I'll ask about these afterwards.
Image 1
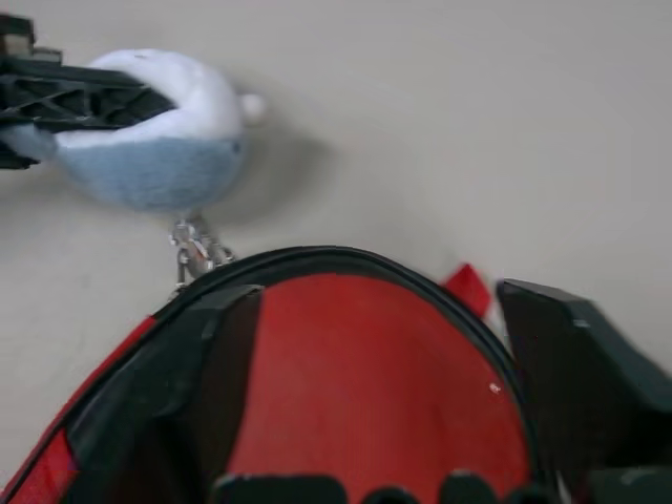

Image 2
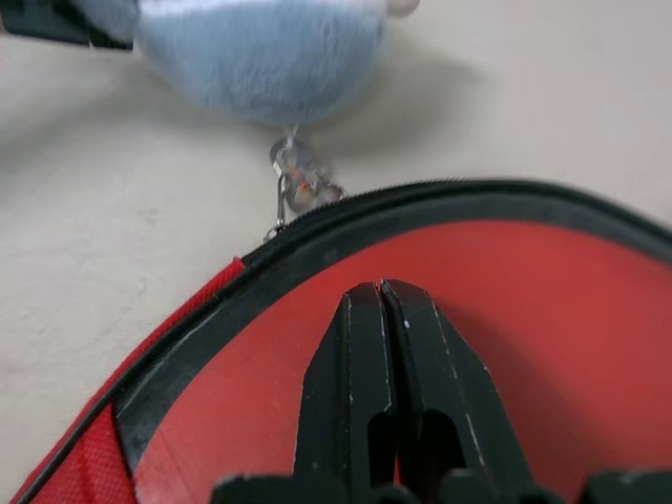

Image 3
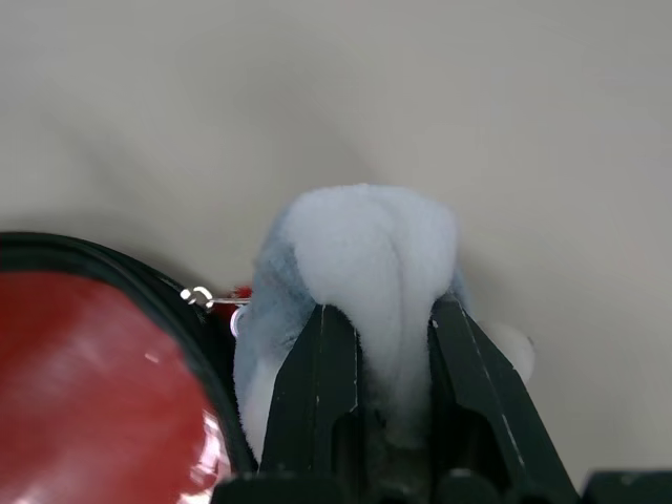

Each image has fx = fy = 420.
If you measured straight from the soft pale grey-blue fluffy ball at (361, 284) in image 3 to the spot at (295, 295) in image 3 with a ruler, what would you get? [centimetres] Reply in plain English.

That's roughly 1.9 cm.

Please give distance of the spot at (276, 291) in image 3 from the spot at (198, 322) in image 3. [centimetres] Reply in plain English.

Around 6.9 cm, point to point.

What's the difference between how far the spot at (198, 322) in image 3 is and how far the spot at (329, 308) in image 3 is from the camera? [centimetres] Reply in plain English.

About 6.9 cm further away.

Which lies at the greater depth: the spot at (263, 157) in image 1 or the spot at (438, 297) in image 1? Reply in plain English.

I'd go with the spot at (263, 157) in image 1.

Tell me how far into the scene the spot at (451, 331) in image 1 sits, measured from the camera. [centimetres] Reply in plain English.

15.8 cm or so.

